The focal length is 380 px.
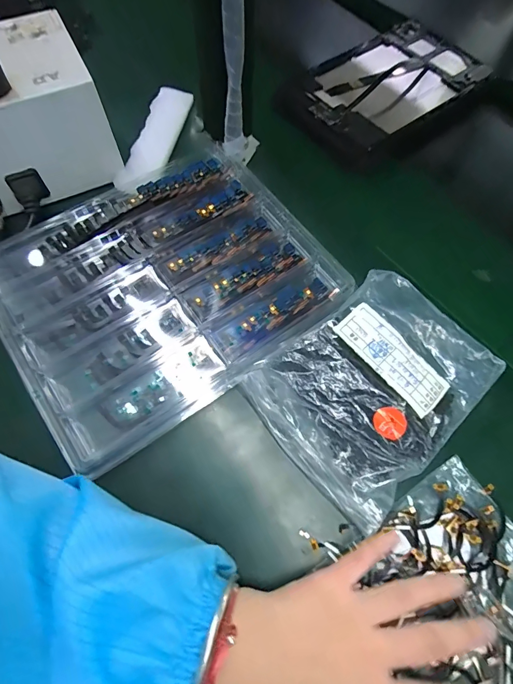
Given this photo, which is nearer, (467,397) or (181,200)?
(467,397)

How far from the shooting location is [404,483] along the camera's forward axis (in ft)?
0.942

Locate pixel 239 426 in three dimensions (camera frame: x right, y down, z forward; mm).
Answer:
(-13, 68, 304)

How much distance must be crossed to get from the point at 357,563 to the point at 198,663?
0.106 m

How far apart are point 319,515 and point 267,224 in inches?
10.24

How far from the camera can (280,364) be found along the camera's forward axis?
1.028 feet

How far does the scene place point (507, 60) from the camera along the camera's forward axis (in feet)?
2.546

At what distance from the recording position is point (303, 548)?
10.67 inches

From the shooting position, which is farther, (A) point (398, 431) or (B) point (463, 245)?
(B) point (463, 245)

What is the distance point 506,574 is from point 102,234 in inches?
16.25

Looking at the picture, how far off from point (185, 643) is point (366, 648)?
0.102 meters

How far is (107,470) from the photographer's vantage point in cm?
28.0

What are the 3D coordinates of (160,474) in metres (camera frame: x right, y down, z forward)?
(-0.072, 0.100, 0.288)

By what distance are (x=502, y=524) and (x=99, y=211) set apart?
16.85 inches

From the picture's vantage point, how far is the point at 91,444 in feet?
0.926

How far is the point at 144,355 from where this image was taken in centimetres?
30.9

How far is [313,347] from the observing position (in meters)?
0.314

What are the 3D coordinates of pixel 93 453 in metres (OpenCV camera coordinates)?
(-0.120, 0.082, 0.279)

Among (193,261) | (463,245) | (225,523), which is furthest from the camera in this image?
(463,245)

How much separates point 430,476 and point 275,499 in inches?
4.68

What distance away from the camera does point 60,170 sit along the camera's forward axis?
0.380 metres

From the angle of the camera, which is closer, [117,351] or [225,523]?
[225,523]

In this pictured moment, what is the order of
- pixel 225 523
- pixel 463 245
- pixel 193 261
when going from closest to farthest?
pixel 225 523 → pixel 193 261 → pixel 463 245
